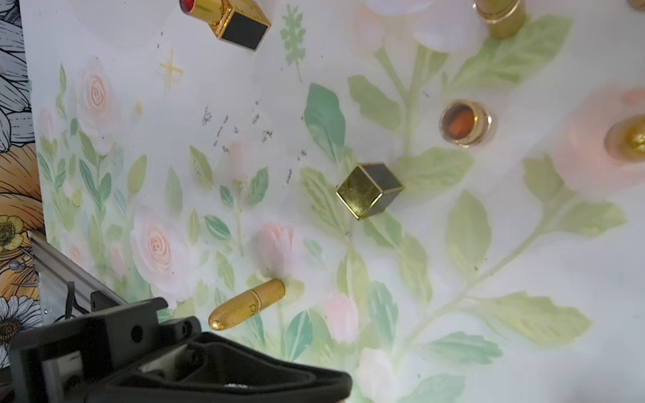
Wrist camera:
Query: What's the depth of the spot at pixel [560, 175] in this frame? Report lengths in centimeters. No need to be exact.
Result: about 19 cm
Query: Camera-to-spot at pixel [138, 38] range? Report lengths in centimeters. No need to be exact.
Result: about 36 cm
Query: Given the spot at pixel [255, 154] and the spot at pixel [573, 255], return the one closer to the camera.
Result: the spot at pixel [573, 255]
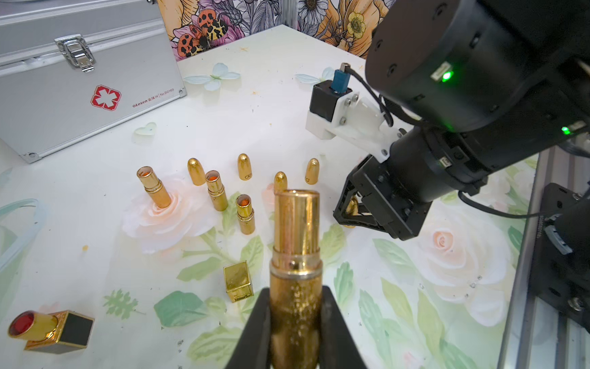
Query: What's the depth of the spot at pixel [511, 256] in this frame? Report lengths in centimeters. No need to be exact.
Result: about 29 cm
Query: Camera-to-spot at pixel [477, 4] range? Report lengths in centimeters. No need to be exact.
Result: about 9 cm
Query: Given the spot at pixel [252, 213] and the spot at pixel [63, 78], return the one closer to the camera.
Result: the spot at pixel [252, 213]
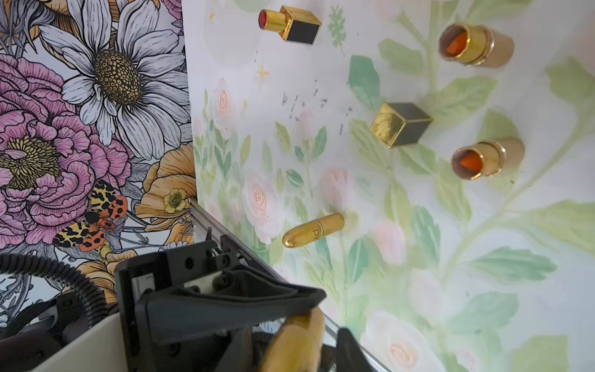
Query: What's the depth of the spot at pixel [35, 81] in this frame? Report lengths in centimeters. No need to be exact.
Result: about 51 cm
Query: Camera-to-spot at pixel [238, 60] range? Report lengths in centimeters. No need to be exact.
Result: about 43 cm
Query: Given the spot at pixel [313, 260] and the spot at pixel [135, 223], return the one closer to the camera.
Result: the spot at pixel [313, 260]
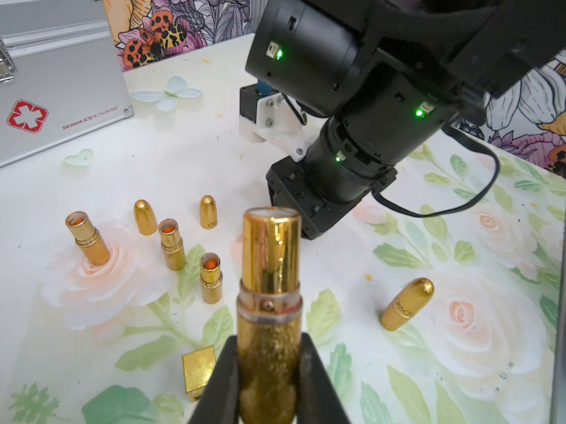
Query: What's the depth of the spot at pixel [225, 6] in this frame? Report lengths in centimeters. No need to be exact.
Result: about 64 cm
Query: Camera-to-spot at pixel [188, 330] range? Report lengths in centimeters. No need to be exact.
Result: about 25 cm
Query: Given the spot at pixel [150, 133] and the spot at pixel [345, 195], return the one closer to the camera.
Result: the spot at pixel [345, 195]
